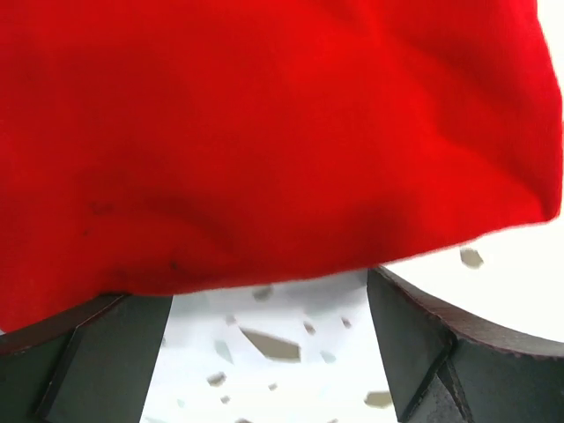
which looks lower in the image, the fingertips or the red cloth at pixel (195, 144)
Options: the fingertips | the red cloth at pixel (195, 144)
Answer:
the fingertips
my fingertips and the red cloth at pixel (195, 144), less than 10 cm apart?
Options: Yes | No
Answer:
Yes
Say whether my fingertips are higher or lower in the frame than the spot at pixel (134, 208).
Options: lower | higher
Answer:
lower
